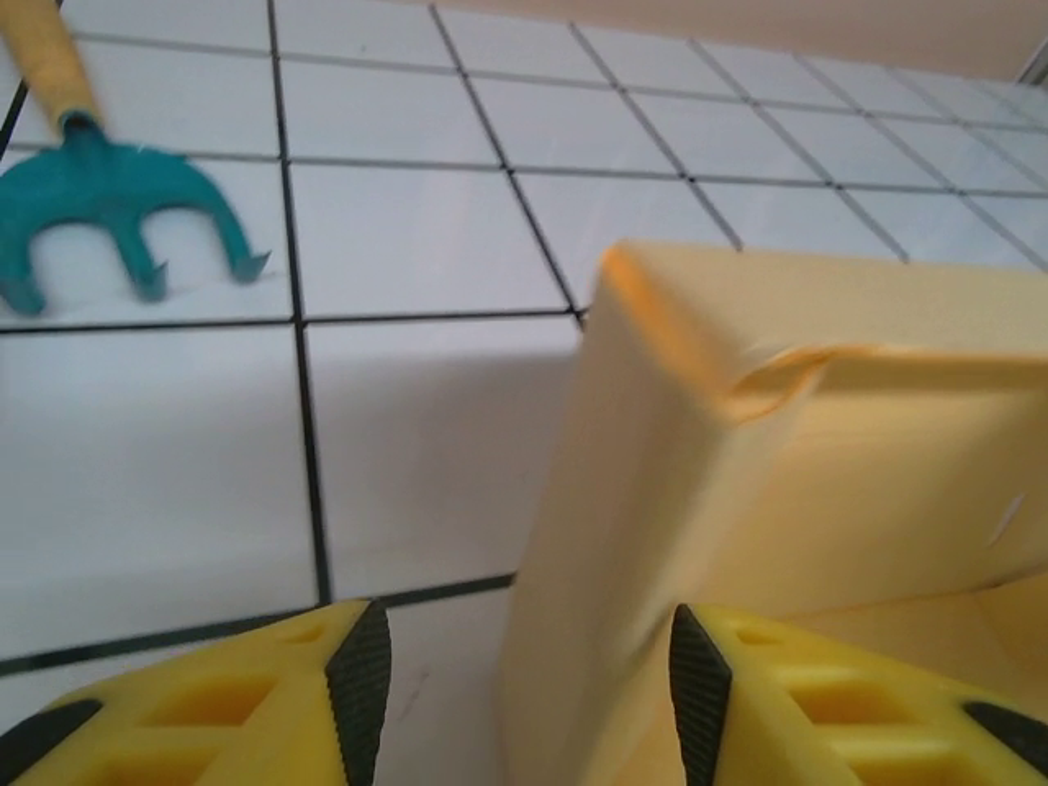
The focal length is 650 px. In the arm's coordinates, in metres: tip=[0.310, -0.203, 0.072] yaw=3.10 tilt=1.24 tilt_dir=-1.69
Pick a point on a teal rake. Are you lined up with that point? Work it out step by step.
Teal rake: pixel (99, 203)
Going straight down, the gripper lands at: (460, 755)
Error right in the picture ≈ -0.139 m
Error up in the picture ≈ 0.159 m
Picture right, in the arm's axes = (cos(yaw), sin(yaw)) = (cos(3.10), sin(3.10)) = (-0.999, 0.042)
Picture up, in the arm's axes = (-sin(yaw), cos(yaw)) = (-0.042, -0.999)
Move = error right × picture right + error up × picture up = -0.139 × (-0.999, 0.042) + 0.159 × (-0.042, -0.999) = (0.132, -0.165) m
Target = tip + move = (0.310, -0.203) + (0.132, -0.165) = (0.442, -0.368) m
Distance to move = √(0.132² + (-0.165)²) = 0.211 m
Lined up (within 0.02 m)? 0.211 ≥ 0.02, so no
